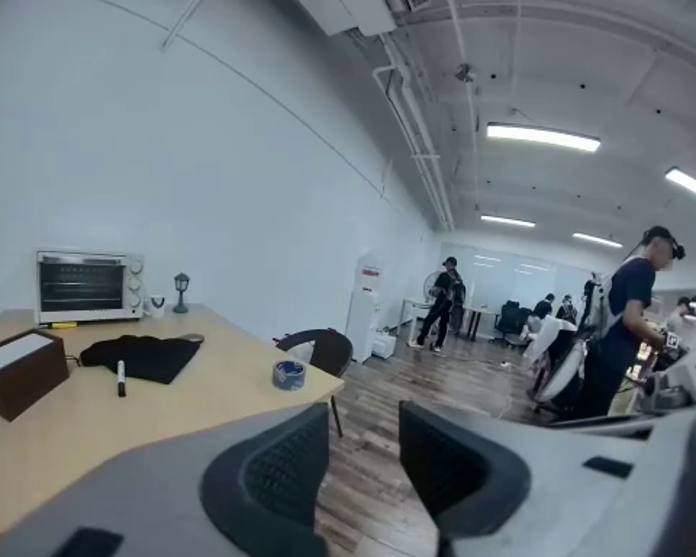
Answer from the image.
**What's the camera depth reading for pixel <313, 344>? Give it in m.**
1.45 meters

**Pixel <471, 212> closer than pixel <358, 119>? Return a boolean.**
false

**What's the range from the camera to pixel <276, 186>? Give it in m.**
1.46 meters

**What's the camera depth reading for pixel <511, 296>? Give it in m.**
4.46 meters

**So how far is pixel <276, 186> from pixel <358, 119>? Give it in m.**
1.42 meters

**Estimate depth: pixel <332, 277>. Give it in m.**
2.22 meters

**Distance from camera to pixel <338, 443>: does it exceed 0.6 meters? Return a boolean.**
true

